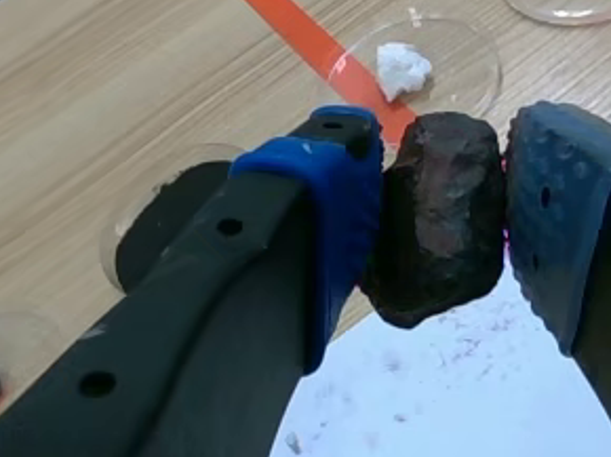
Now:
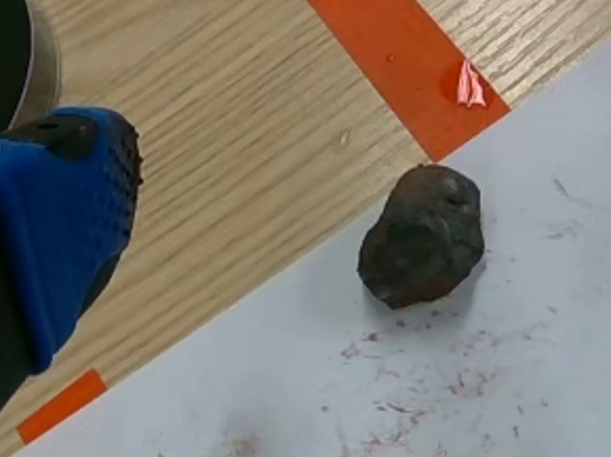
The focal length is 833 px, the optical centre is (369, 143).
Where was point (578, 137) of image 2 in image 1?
hidden
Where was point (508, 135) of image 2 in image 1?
hidden
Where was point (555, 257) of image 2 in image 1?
hidden
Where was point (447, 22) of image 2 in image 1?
hidden
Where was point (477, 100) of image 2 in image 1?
hidden
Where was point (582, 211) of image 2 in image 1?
hidden
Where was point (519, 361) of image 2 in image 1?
[523, 312]
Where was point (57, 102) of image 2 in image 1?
hidden
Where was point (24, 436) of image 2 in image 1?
hidden
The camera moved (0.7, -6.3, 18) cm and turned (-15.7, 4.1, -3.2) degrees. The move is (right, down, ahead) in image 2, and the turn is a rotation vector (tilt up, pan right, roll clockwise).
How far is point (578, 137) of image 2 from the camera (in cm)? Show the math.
Same point in image 1: hidden, so can't triangulate
Depth by eye ≈ 17.0 cm
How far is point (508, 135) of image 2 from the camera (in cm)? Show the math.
Same point in image 1: hidden, so can't triangulate
Depth by eye ≈ 17.3 cm
